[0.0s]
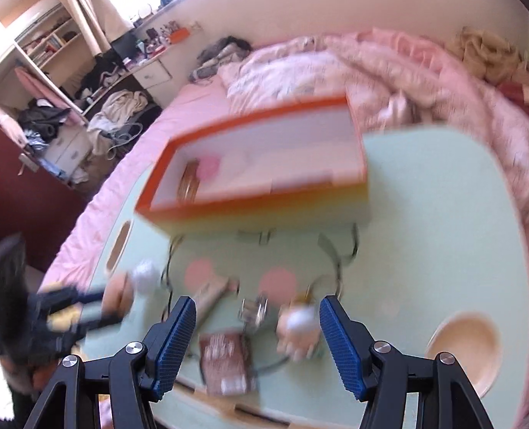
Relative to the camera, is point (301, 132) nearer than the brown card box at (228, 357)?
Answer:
nope
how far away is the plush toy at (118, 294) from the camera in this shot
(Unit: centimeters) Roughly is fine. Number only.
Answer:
18
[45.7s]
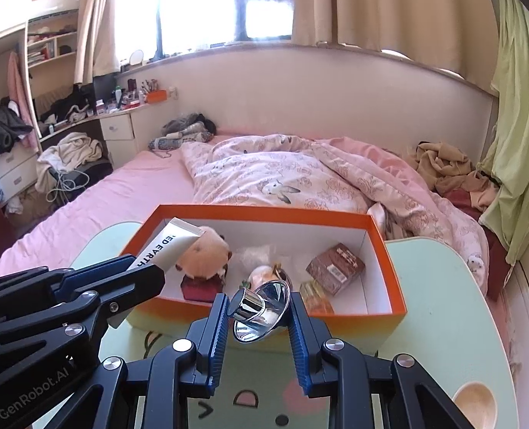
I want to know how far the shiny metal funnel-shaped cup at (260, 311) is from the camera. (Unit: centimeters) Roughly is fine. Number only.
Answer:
10
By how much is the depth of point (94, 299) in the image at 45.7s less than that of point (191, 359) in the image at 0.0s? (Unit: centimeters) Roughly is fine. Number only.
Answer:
12
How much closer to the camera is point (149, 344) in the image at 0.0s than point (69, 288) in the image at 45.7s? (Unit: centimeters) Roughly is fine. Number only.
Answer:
2
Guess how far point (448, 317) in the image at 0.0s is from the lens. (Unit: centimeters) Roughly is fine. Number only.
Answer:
13
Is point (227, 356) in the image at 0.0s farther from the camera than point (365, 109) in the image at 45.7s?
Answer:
nope
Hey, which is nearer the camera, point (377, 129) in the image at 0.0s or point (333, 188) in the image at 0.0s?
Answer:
point (333, 188) in the image at 0.0s
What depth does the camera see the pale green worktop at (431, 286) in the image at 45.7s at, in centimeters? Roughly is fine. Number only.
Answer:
23
